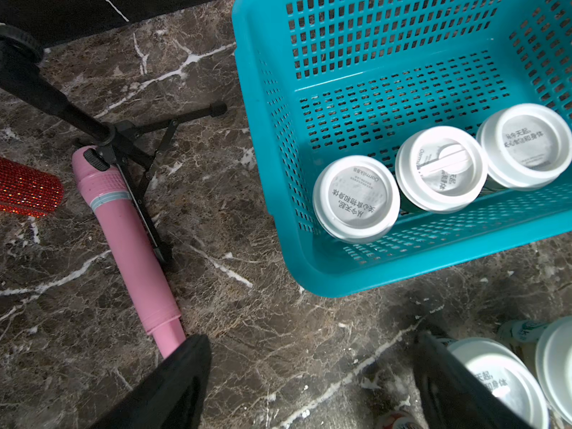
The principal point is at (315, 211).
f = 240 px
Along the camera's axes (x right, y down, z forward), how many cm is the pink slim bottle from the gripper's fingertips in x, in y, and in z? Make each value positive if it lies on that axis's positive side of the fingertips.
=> (-21.4, -6.8, 15.3)
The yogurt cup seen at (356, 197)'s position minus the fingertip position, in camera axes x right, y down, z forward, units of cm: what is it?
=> (3.9, -5.9, 11.0)
